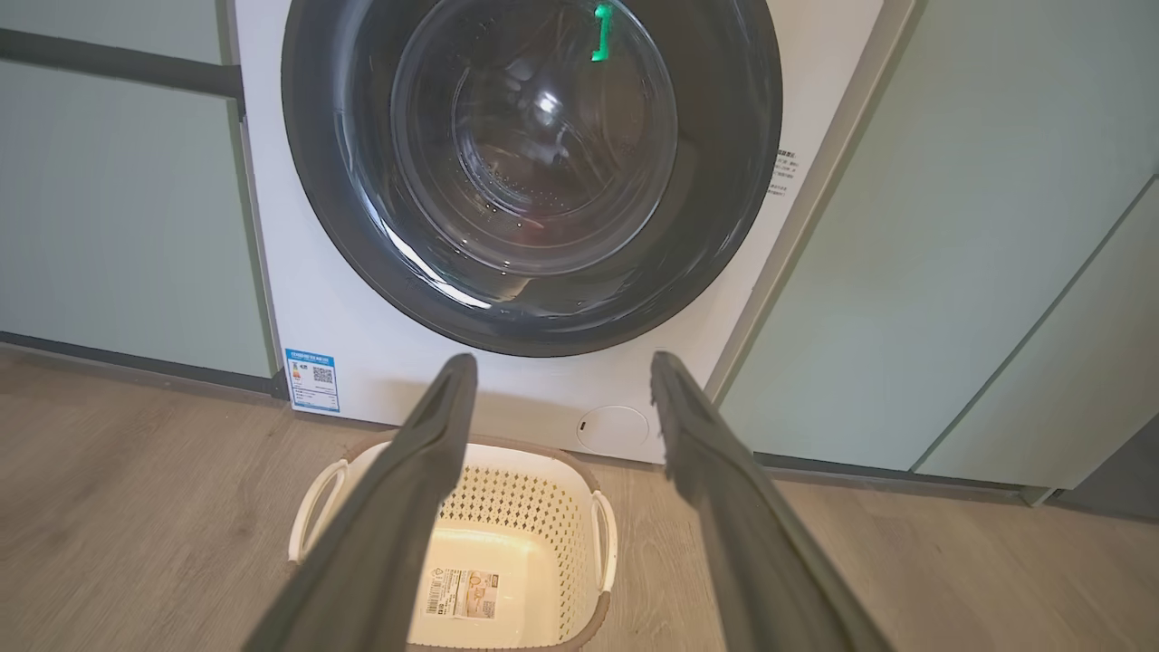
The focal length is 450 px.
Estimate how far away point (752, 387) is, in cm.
66.6
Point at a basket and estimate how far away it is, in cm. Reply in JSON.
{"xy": [517, 580], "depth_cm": 55.9}
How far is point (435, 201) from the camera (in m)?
0.53
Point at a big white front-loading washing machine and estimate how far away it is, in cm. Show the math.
Location: (521, 152)
Opposite edges: (259, 230), (779, 230)
Size in pixels = 779 - 259 = 520 px
Physical size ≈ 62.1 cm
Depth = focal length * physical size / size in pixels = 450 * 62.1 / 520 = 53.7 cm
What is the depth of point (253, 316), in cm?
59.3
